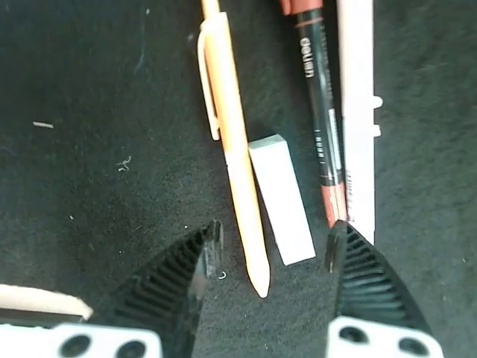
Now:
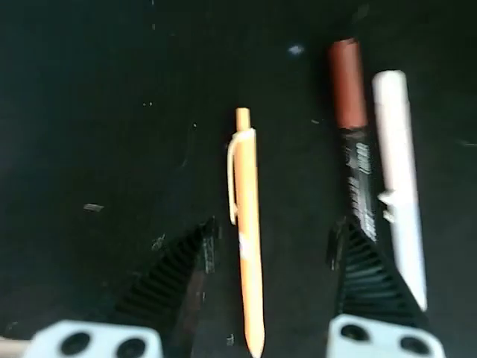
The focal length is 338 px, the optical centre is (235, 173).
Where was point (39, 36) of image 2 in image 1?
out of view
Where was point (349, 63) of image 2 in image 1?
out of view
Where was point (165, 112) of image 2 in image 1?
out of view
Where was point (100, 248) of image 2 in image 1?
[60, 172]
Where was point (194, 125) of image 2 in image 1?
[147, 12]
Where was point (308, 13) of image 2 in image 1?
out of view
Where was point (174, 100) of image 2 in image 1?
out of view
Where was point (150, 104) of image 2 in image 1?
out of view
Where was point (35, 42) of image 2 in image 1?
out of view
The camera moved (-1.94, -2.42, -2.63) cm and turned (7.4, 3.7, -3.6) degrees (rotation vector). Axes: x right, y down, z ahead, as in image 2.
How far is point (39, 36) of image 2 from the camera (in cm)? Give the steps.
Match in image 1: out of view, so can't triangulate
Depth by eye ≈ 14.5 cm
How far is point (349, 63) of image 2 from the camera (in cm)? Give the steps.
Match in image 1: out of view, so can't triangulate
Depth by eye ≈ 15.8 cm
